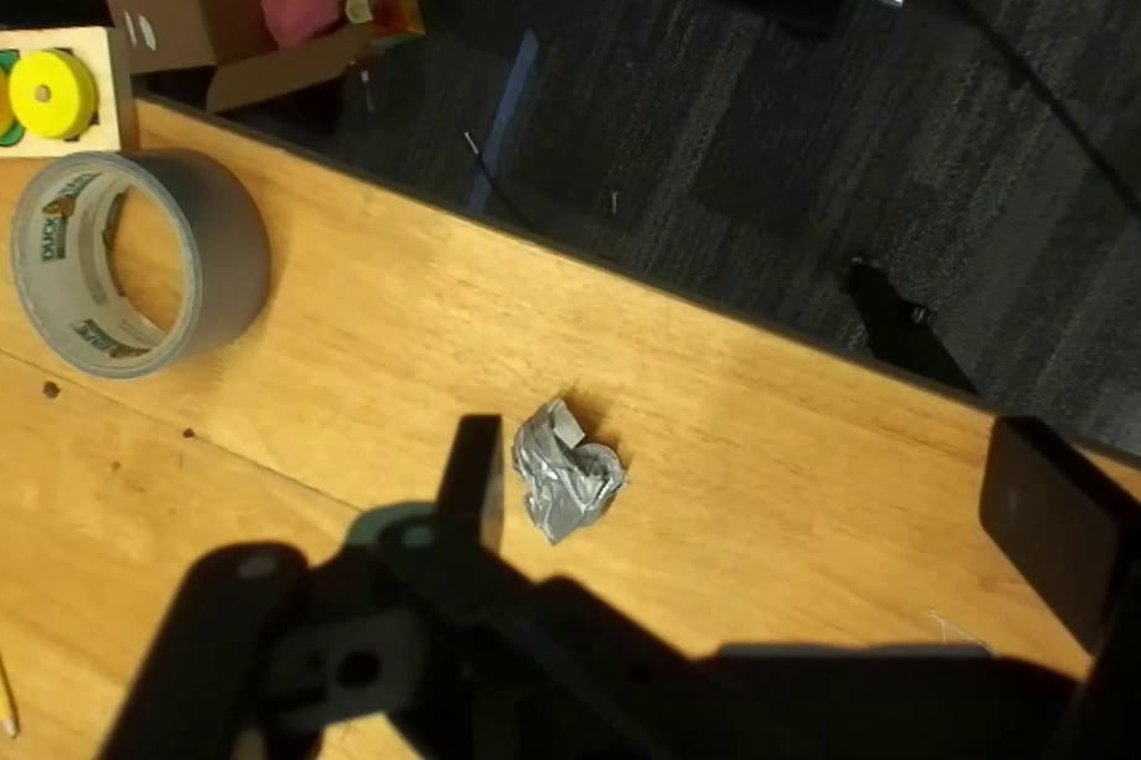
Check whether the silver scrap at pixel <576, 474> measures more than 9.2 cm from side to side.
No
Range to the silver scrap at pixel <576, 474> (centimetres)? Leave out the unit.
36.4
